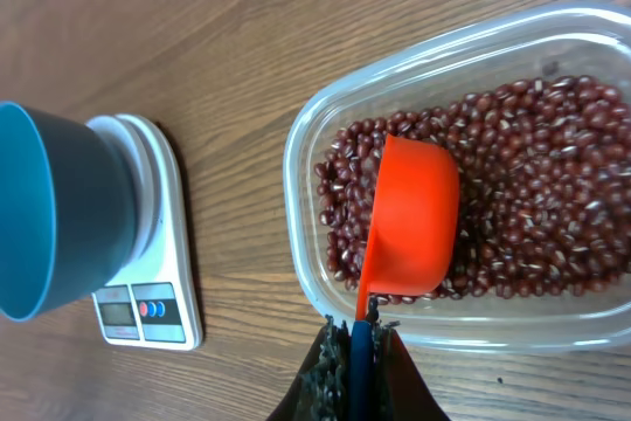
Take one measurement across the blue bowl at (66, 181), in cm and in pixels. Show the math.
True span ≈ 13.6 cm
Edges: (67, 121), (67, 302)
Span in the image = 302 - 121 = 181 px
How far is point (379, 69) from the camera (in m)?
0.158
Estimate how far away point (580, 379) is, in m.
0.187
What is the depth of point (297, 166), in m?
0.182
